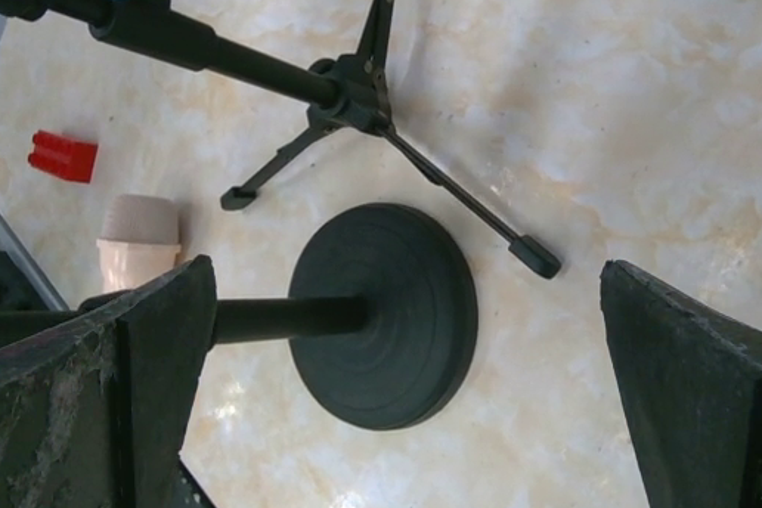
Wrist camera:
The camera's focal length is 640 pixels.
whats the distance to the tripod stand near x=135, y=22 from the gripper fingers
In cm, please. My estimate: 13.2cm.
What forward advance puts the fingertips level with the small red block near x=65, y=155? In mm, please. Something like 254mm.
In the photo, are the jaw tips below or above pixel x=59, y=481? In the photo, the jaw tips are above pixel x=59, y=481.
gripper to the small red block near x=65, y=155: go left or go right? The answer is left.
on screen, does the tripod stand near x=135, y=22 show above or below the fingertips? The tripod stand near x=135, y=22 appears above the fingertips in the picture.
